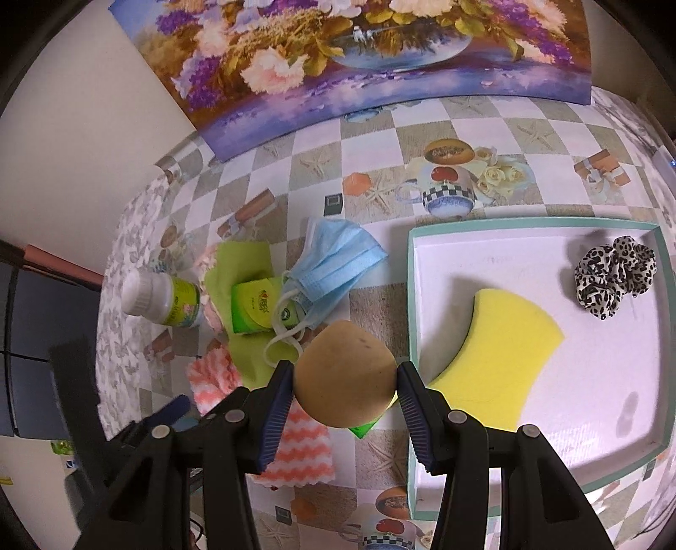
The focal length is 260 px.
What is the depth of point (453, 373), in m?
0.16
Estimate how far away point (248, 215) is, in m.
0.29
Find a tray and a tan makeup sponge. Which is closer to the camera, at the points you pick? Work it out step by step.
Tray: pixel (537, 222), depth ≈ 15.8 cm
Tan makeup sponge: pixel (344, 379), depth ≈ 10.4 cm
Compare the depths: 10.4 < 15.8
Closer to the camera: tan makeup sponge
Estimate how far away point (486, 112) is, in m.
0.21
